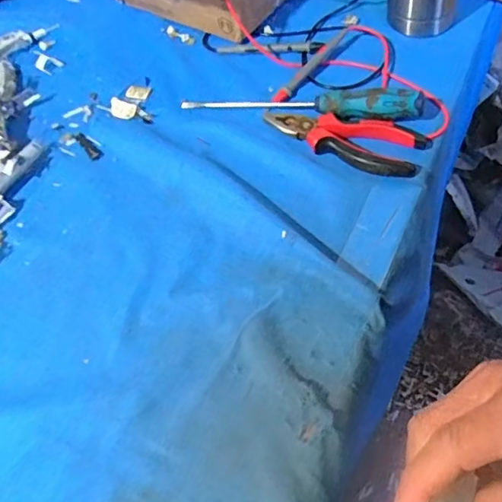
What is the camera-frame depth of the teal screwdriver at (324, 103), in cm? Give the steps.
Edges: (180, 103), (432, 103)
Real size parallel to the image plane ≈ 25.5 cm
Apparent size = 432 - 180 = 252 px
Focal length ≈ 510 px
Depth = focal length · real size / apparent size = 510 · 25.5 / 252 = 51.6 cm
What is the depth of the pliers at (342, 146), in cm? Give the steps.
Edges: (263, 114), (430, 146)
Real size parallel to the image plane ≈ 16.5 cm
Apparent size = √((430 - 263)² + (146 - 114)²) = 170 px
Depth = focal length · real size / apparent size = 510 · 16.5 / 170 = 49.5 cm
